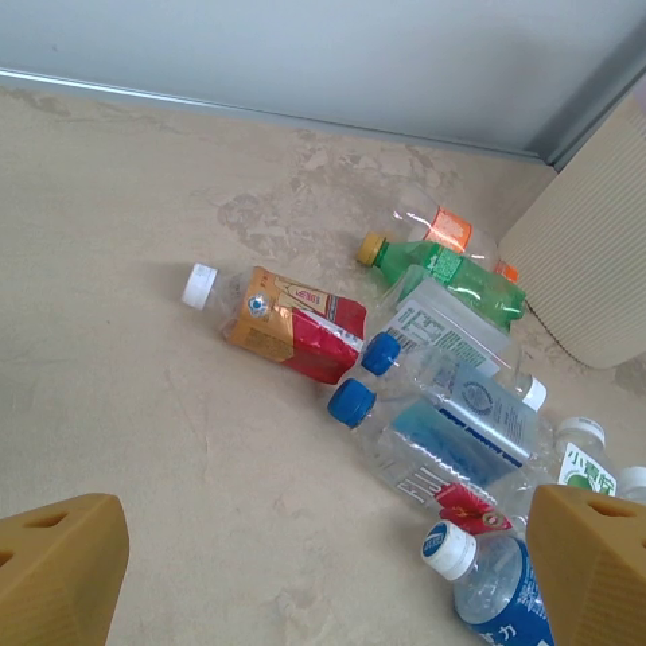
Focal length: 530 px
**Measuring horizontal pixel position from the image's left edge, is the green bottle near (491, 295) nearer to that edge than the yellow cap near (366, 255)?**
no

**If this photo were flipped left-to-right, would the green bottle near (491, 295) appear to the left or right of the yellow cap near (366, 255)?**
left

